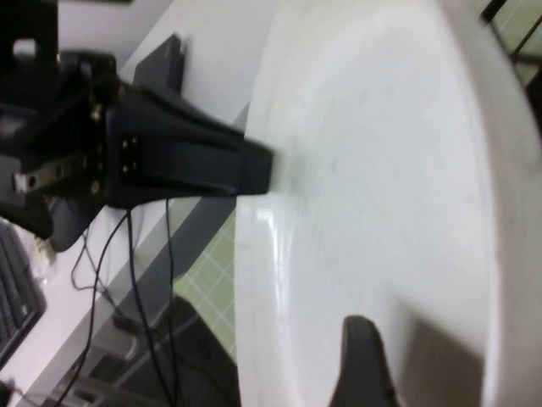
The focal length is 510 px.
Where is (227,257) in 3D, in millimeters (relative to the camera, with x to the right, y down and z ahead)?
(-52, 53, 632)

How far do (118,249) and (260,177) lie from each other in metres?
0.604

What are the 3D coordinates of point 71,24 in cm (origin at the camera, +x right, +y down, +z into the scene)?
(-45.9, -44.2, 120.3)

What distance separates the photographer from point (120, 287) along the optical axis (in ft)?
2.534

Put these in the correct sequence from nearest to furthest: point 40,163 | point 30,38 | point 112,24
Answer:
point 40,163
point 30,38
point 112,24

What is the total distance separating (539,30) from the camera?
0.478 m

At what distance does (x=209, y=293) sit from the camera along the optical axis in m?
0.626

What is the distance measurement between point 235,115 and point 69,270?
391 mm

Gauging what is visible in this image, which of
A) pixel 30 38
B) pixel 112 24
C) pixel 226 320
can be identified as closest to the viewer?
pixel 30 38

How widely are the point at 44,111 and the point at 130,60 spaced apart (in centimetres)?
103.5

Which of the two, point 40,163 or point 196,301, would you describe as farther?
point 196,301

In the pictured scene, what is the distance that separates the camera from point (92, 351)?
81.6 centimetres

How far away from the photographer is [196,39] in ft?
3.253

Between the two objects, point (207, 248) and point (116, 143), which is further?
point (207, 248)

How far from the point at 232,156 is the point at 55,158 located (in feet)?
0.245

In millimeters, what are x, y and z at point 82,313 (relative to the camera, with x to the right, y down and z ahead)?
(-284, 150, 787)

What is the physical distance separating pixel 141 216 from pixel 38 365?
0.288 meters

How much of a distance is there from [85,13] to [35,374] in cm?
81.9

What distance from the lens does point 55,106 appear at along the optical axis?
0.223m

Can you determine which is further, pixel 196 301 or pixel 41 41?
pixel 196 301

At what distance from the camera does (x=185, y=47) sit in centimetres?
100.9

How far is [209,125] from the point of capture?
0.233 m

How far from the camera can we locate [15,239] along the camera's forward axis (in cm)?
104.5
